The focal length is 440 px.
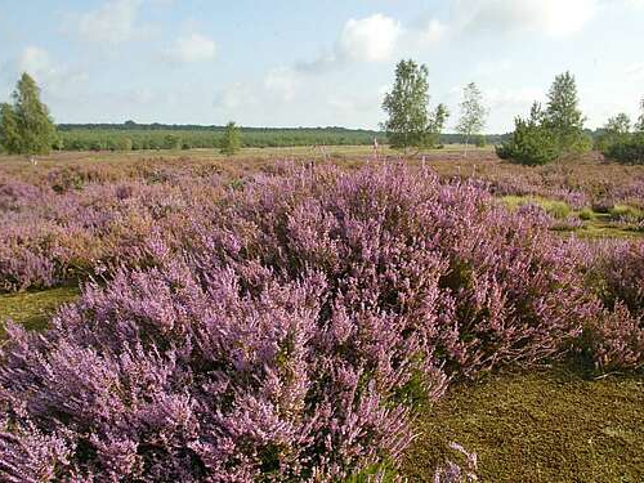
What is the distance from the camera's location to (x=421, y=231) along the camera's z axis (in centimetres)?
299

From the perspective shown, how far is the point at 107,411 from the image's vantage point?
178 cm

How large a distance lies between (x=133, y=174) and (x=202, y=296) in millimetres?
16073

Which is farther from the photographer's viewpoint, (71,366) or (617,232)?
(617,232)

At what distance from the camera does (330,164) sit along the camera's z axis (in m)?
4.09

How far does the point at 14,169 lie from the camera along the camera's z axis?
26.6 m

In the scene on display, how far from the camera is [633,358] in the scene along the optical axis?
260 cm

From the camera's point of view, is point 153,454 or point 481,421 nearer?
point 153,454

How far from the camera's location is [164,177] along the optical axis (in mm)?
15393

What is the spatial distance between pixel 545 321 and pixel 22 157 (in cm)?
9404

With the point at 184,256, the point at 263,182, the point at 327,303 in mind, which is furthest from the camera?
the point at 263,182

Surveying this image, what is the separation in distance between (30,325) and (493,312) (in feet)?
11.4

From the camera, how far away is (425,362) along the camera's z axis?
7.54 feet

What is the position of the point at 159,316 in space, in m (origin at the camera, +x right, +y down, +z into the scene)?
(-0.82, 0.38, 2.23)

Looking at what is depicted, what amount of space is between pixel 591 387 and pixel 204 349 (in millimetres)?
2208

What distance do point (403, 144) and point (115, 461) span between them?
51501 millimetres

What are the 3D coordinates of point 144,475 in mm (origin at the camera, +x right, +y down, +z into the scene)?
(-705, 934, 1763)

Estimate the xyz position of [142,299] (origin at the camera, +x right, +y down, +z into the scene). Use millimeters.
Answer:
(-1071, 346, 2641)

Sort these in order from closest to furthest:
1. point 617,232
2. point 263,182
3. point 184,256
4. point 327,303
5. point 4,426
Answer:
point 4,426, point 327,303, point 184,256, point 263,182, point 617,232

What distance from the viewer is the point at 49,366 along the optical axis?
1.98 metres

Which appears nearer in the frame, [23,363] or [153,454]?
[153,454]

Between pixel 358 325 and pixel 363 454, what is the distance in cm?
67

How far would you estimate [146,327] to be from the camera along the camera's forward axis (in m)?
2.42
